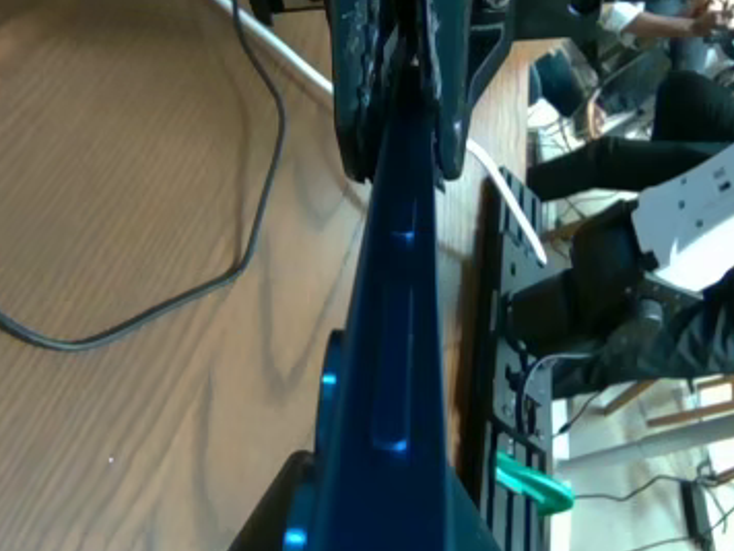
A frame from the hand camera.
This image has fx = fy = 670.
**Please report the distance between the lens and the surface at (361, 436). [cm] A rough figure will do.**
Estimated at 7 cm.

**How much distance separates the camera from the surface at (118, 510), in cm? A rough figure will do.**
Looks like 32 cm.

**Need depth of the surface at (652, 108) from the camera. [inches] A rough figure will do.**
That's 110 in.

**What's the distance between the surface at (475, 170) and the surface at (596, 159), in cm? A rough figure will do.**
They're about 143 cm apart.

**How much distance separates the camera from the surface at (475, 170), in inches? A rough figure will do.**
27 in from the camera.

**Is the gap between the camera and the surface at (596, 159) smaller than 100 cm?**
no

